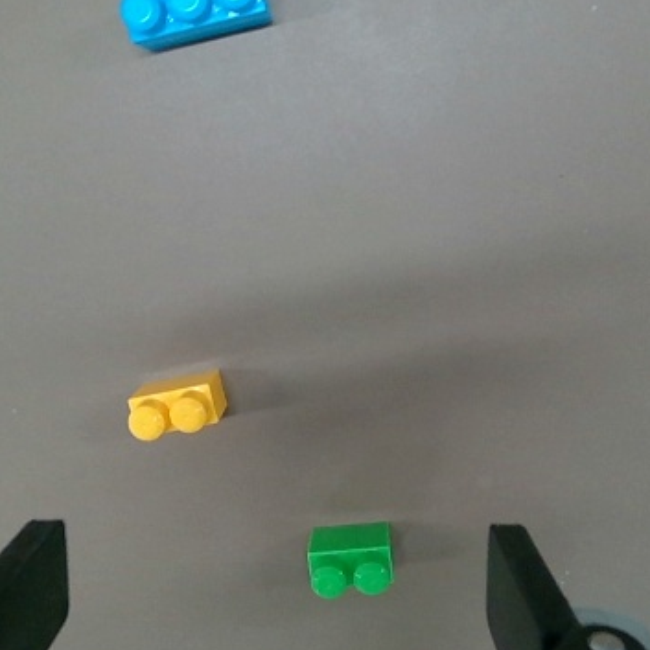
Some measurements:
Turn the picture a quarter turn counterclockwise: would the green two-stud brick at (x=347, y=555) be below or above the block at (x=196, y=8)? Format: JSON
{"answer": "above"}

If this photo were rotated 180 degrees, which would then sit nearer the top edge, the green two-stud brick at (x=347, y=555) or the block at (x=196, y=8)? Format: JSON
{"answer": "the green two-stud brick"}

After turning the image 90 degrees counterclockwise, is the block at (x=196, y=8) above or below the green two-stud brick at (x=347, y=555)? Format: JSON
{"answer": "below"}

